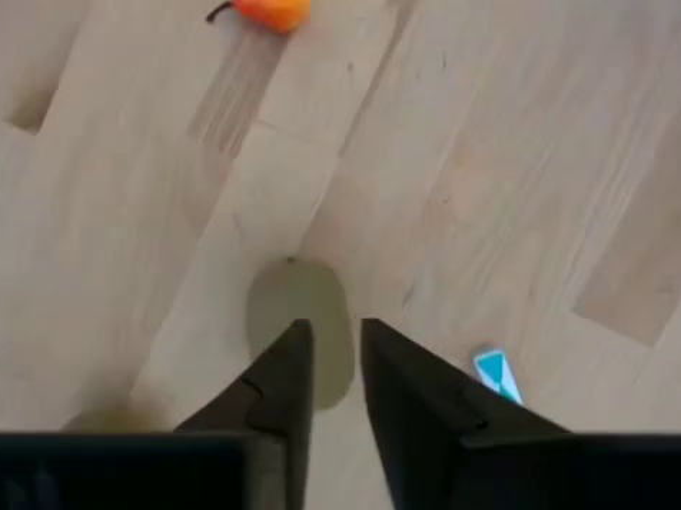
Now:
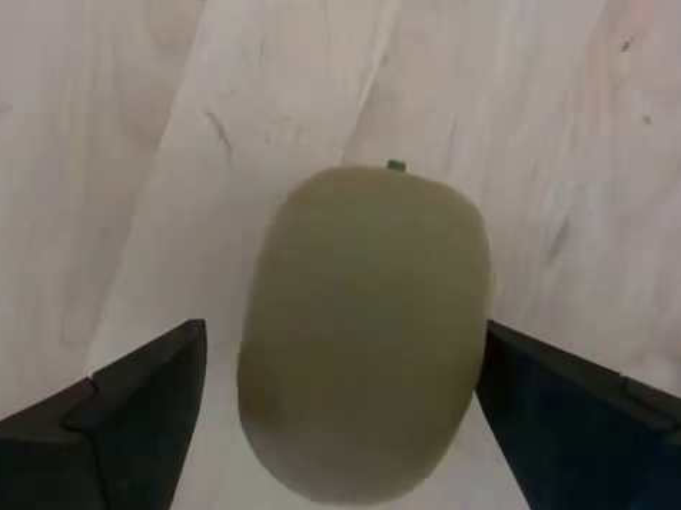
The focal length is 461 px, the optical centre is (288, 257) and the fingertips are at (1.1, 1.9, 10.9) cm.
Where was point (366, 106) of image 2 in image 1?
[315, 219]
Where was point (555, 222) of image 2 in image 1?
[407, 286]
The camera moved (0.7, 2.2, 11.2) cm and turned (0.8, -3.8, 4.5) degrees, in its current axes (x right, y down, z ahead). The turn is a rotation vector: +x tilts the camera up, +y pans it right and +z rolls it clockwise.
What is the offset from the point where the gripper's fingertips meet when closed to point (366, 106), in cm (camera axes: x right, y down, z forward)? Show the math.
Match in image 1: (315, 219)
Lens distortion: small
Without the rotation = (315, 219) rotated by (-0.8, 3.8, -4.5) degrees = (343, 222)
Parallax in y = 222 - 106 = 116 px
Pixels from centre = 222 - 257 = -35 px
Depth = (focal length · move down - pixels from centre · move ahead) / parallax = (461 · 2.2 - (-35) · 11.2) / 116 = (1014.2 - (-392)) / 116 = 1406.2 / 116 = 12.1 cm
Right of the camera = (x - centre x) · depth / focal length = (366 - 288) · 12.1 / 461 = 2.0 cm
Down from the camera = (y - centre y) · depth / focal length = (106 - 257) · 12.1 / 461 = -4.0 cm
From the fingertips = (right, down, depth) - fingertips = (2.0, -4.0, 12.1) - (1.1, 1.9, 10.9) = (0.9, -5.9, 1.2) cm
Between the fingers? no
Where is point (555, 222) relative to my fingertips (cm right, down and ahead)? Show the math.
Match in image 1: (407, 286)
Lens distortion: small
Without the rotation = (407, 286) rotated by (-0.8, 3.8, -4.5) degrees = (443, 282)
Parallax in x = 443 - 555 = -112 px
Pixels from centre = 443 - 288 = 155 px
Depth = (focal length · move right - pixels from centre · move ahead) / parallax = (461 · 0.7 - 155 · 11.2) / (-112) = (322.7 - 1736) / (-112) = -1413.3 / (-112) = 12.6 cm
Right of the camera = (x - centre x) · depth / focal length = (555 - 288) · 12.6 / 461 = 7.3 cm
Down from the camera = (y - centre y) · depth / focal length = (222 - 257) · 12.6 / 461 = -1.0 cm
From the fingertips = (right, down, depth) - fingertips = (7.3, -1.0, 12.6) - (1.1, 1.9, 10.9) = (6.2, -2.9, 1.7) cm
Between the fingers? no
